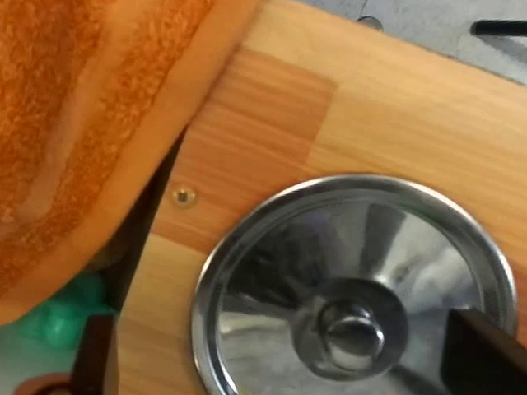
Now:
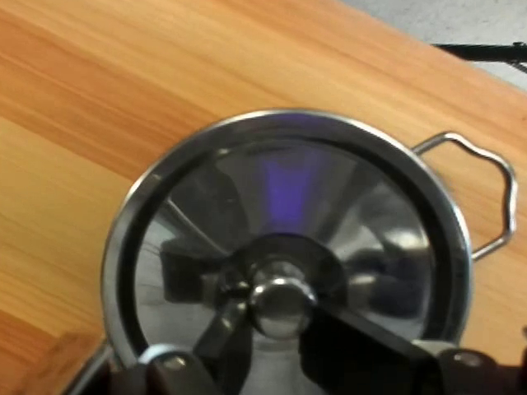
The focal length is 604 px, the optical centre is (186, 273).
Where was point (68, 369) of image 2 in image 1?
moved
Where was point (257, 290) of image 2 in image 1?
moved
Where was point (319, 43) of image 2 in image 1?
out of view
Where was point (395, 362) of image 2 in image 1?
on the gripper
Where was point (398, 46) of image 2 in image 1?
out of view
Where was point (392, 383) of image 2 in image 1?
on the gripper
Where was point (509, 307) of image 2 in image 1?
out of view
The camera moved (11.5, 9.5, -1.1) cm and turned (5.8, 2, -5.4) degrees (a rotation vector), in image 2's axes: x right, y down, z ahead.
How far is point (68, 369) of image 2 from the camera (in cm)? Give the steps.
Same point in image 1: it moved, so can't triangulate
Depth by eye ≈ 11.6 cm
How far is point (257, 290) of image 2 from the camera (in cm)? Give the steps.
Same point in image 1: it moved, so can't triangulate
Depth by eye ≈ 16.8 cm
